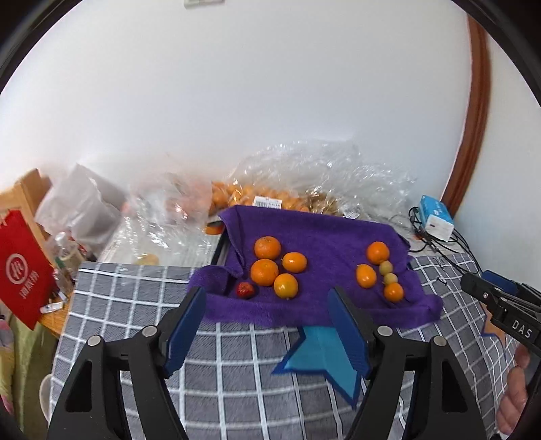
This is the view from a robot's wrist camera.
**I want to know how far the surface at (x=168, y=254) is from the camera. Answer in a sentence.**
The distance from the camera to the surface at (x=168, y=254) is 30.7 centimeters.

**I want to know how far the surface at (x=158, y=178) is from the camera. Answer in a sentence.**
The distance from the camera to the surface at (x=158, y=178) is 34.4 centimeters.

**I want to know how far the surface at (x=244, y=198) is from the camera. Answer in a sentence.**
The distance from the camera to the surface at (x=244, y=198) is 41.7 centimeters.

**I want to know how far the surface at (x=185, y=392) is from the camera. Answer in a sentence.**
The distance from the camera to the surface at (x=185, y=392) is 16.6 centimeters.

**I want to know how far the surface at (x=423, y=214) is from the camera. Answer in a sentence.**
The distance from the camera to the surface at (x=423, y=214) is 47.5 centimeters.

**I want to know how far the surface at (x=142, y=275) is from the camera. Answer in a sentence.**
The distance from the camera to the surface at (x=142, y=275) is 27.1 centimeters.

